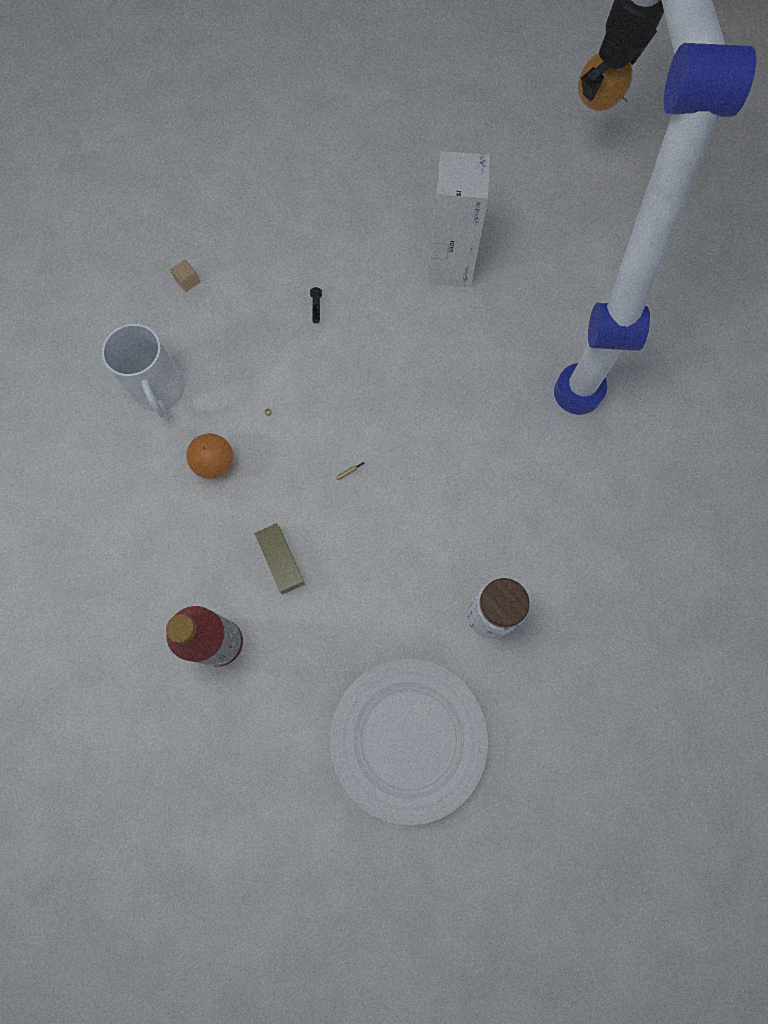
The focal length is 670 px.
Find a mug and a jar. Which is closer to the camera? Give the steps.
Mug: at (137, 355), depth ≈ 98.7 cm
Jar: at (498, 608), depth ≈ 79.6 cm
Comparison: 79.6 < 98.7
Answer: jar
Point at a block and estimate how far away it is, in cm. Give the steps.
Pixel: (279, 558)
Edge pixels: (266, 528), (293, 589)
Size in the image = √((293 − 266)² + (589 − 528)²) = 67 px
True size ≈ 9.4 cm
Depth = focal length × true size / size in the image = 670 × 9.4 / 67 = 94.0 cm
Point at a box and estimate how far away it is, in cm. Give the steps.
Pixel: (458, 217)
Edge pixels: (453, 285), (466, 153)
Size in the image = √((466 − 453)² + (285 − 153)²) = 133 px
True size ≈ 19.9 cm
Depth = focal length × true size / size in the image = 670 × 19.9 / 133 = 100.2 cm
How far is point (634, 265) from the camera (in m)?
0.745
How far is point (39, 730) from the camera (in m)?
0.886
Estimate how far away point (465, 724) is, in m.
0.874
